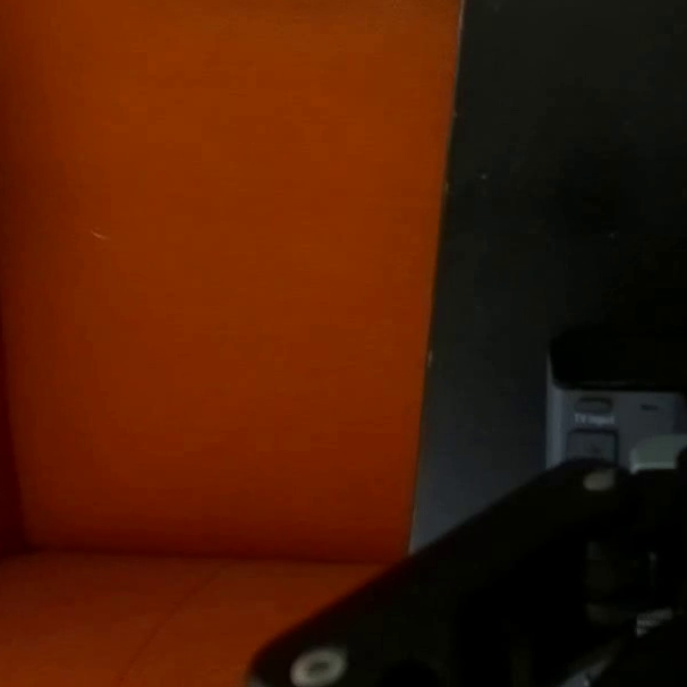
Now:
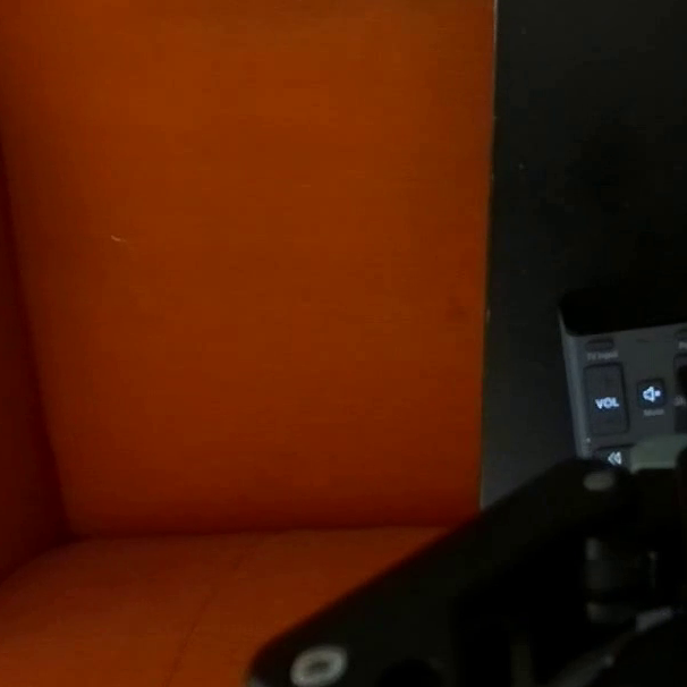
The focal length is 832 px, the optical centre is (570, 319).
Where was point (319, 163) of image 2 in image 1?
[318, 170]
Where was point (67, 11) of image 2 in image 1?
out of view
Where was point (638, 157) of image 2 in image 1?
[634, 176]
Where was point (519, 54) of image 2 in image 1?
[492, 37]
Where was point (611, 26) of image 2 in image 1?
[610, 9]
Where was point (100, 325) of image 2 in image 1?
[75, 325]
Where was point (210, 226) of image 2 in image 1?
[198, 228]
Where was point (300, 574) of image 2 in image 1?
[261, 610]
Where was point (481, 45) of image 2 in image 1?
hidden
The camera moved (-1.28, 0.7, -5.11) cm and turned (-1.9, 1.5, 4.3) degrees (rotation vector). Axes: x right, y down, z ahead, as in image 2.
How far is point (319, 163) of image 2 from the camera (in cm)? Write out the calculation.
In image 1: (318, 170)
Lens distortion: small
With the camera's turn undone = (318, 170) rotated by (1.9, -1.5, -4.3) degrees = (281, 160)
Shift in x = 281 − 319 = -38 px
Pixels from centre = 281 − 570 = -289 px
Depth = (focal length × move right − pixels from centre × move ahead) / shift = (832 × (-1.28) − (-289) × (-5.11)) / (-38) = (-1064.96 − 1476.79) / (-38) = -2541.75 / (-38) = 66.9 cm
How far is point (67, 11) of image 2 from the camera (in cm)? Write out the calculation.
In image 1: out of view, so can't triangulate
Depth ≈ 63.8 cm
